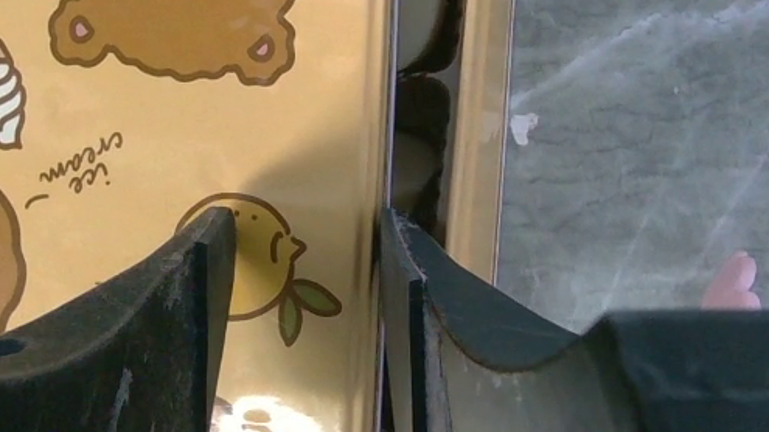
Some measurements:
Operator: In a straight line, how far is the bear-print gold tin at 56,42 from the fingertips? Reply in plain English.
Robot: Something like 7.3 centimeters.
